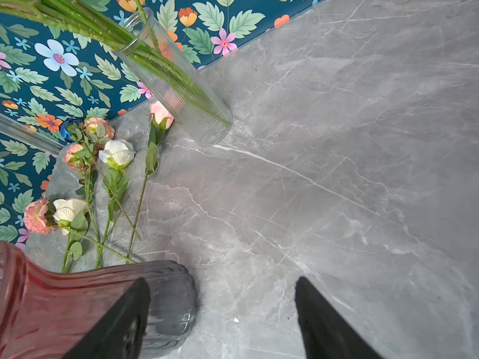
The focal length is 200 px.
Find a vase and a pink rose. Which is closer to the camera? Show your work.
Vase: at (164, 70), depth ≈ 27.5 cm
Pink rose: at (34, 218), depth ≈ 49.1 cm
Depths: 27.5 < 49.1
Closer: vase
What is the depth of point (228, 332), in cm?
25.3
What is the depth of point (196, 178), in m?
0.376
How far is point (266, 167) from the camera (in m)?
0.314
